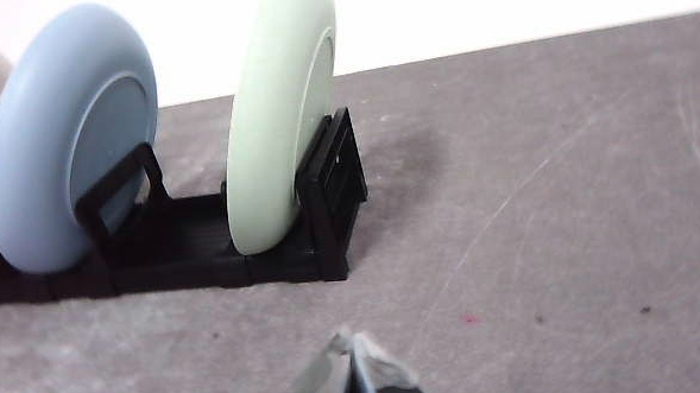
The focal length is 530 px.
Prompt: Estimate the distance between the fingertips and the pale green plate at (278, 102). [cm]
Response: 18.6 cm.

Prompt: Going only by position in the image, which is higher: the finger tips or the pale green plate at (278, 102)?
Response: The pale green plate at (278, 102).

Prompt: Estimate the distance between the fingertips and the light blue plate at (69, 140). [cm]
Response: 28.3 cm.

